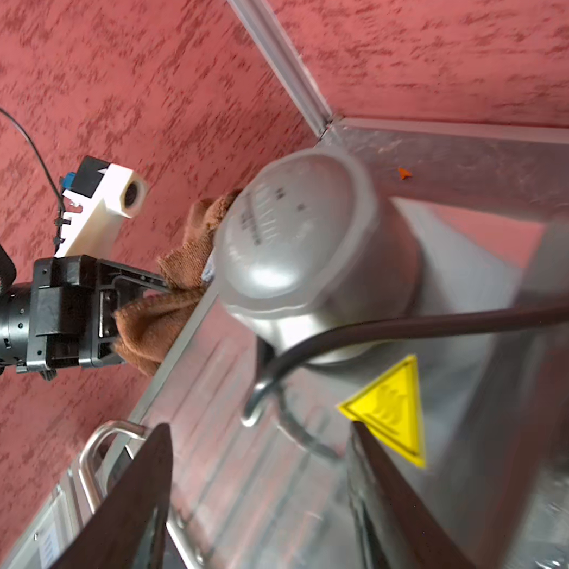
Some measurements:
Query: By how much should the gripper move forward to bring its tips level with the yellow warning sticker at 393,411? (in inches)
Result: ~0.9 inches
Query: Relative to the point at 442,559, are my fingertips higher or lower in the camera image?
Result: higher
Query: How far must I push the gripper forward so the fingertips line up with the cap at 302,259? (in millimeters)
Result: ~42 millimeters
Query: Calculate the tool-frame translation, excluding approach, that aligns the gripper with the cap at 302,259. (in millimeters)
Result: 15 millimeters to the right; 29 millimeters up
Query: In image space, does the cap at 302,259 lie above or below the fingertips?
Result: above
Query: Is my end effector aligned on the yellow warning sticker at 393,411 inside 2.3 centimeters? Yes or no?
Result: no
